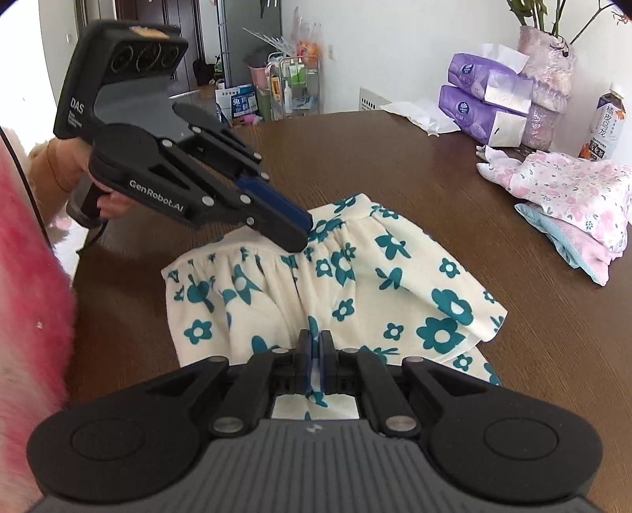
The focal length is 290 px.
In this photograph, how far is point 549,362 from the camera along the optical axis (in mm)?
160

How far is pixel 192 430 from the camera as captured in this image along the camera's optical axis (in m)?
0.050

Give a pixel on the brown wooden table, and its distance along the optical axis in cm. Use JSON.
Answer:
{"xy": [395, 166], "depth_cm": 33.4}

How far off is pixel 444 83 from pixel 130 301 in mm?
940

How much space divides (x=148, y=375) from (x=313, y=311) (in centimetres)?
12.1

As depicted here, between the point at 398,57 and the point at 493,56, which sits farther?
the point at 398,57

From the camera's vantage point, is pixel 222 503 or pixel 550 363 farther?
pixel 550 363

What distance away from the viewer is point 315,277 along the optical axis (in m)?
0.181

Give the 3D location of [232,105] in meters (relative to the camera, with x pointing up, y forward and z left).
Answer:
(1.421, 2.249, 0.736)

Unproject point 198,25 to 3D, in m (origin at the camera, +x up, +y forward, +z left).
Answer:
(3.269, 2.748, 1.580)

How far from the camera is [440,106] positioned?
45.2 cm

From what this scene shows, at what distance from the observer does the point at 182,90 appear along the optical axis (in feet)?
10.850

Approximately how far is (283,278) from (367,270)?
5.4 centimetres

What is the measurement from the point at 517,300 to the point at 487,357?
0.217 ft

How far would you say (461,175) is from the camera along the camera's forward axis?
0.325m

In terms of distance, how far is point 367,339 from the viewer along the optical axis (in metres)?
0.163

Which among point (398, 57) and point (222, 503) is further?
point (398, 57)

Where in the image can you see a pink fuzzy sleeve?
[28, 276]

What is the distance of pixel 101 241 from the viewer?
0.258m
